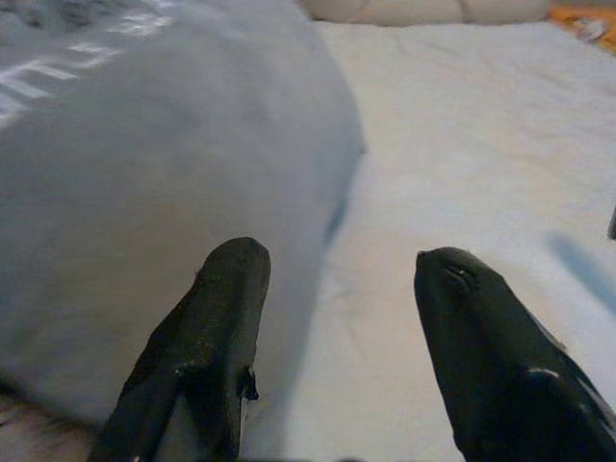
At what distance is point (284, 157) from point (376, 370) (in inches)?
6.85

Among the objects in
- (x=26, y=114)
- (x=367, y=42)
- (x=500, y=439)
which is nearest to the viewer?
(x=500, y=439)

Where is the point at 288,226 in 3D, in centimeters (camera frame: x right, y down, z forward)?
(-1.2, -0.5, 20.8)

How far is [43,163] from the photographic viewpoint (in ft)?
0.46

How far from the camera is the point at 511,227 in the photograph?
41.8 centimetres

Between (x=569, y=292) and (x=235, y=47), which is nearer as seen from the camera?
(x=235, y=47)

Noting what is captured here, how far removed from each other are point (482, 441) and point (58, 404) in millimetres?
155

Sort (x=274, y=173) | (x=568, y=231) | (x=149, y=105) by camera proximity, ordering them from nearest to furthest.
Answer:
(x=149, y=105), (x=274, y=173), (x=568, y=231)

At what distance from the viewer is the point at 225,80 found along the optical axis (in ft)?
0.68

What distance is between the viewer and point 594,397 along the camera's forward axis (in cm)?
5.9

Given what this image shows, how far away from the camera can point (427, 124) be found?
603mm

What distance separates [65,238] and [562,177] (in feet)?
1.81

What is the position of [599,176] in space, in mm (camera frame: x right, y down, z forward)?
(372, -79, 507)

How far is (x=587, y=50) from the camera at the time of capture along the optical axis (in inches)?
35.67

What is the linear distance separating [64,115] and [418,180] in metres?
0.40

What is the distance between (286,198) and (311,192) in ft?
0.09

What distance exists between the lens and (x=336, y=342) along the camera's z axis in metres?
0.31

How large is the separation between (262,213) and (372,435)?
17.4cm

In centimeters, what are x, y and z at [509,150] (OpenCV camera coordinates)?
(27.8, -12.1, 55.1)

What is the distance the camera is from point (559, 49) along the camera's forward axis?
2.978ft

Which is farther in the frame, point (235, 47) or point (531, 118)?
point (531, 118)

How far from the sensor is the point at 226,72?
211 mm

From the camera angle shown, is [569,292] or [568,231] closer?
[569,292]
